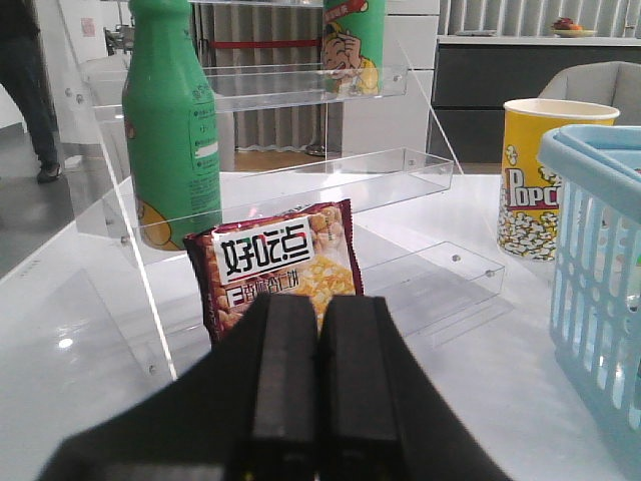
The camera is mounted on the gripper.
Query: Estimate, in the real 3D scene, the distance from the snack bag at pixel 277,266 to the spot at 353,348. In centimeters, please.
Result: 28.3 centimeters
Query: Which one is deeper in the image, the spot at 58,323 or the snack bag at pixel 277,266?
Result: the spot at 58,323
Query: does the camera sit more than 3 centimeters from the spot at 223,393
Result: yes
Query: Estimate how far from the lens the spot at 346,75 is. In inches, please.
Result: 20.4 inches
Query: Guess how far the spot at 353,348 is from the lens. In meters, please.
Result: 0.090 meters
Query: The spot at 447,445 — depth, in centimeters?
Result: 6.9 centimeters
